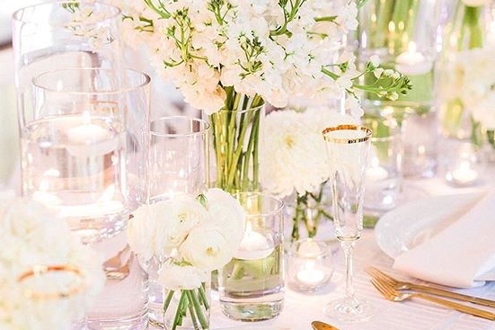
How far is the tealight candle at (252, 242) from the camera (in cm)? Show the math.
Edge pixels: (249, 220), (236, 259)
True size ≈ 4.7 cm
Size in pixels = √((249 - 236)² + (259 - 220)²) = 41 px
Focal length ≈ 1570 px
Distance = focal length · true size / size in pixels = 1570 · 4.7 / 41 = 180.0 cm
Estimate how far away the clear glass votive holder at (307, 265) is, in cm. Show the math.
Edge pixels: (309, 237), (309, 292)
True size ≈ 6.7 cm
Size in pixels = 292 - 237 = 55 px
Distance = focal length · true size / size in pixels = 1570 · 6.7 / 55 = 191.3 cm
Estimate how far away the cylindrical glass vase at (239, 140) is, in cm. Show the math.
Edge pixels: (239, 97), (232, 194)
True size ≈ 11.5 cm
Size in pixels = √((239 - 232)² + (194 - 97)²) = 97 px
Distance = focal length · true size / size in pixels = 1570 · 11.5 / 97 = 186.1 cm
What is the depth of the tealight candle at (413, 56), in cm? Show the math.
Edge pixels: (395, 58), (435, 58)
True size ≈ 5.7 cm
Size in pixels = 435 - 395 = 40 px
Distance = focal length · true size / size in pixels = 1570 · 5.7 / 40 = 223.7 cm
